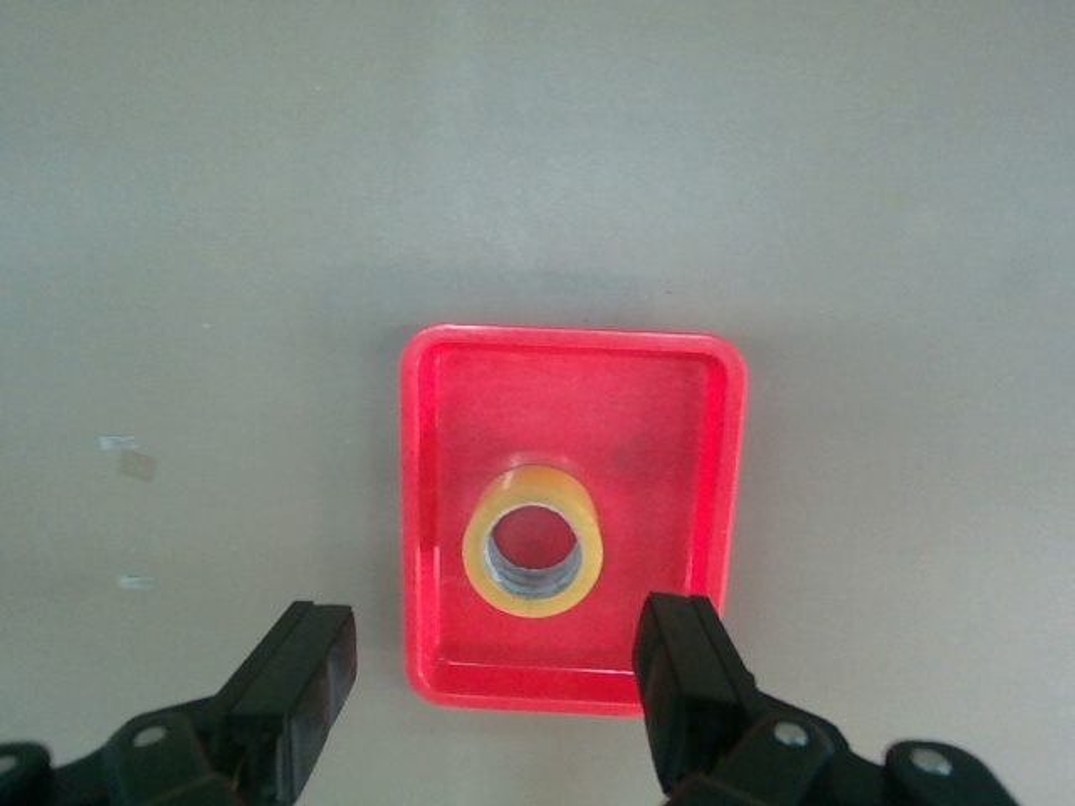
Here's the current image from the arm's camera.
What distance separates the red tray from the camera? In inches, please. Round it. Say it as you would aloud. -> twenty-one inches
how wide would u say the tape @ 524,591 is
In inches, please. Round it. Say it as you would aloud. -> four inches
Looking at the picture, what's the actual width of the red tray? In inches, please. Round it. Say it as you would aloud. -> ten inches
